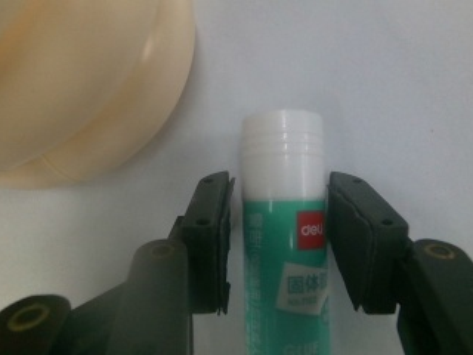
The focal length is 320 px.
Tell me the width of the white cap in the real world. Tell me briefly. Looks like 2.0 centimeters.
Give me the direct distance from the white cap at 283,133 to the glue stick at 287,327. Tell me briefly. approx 4.4 centimeters
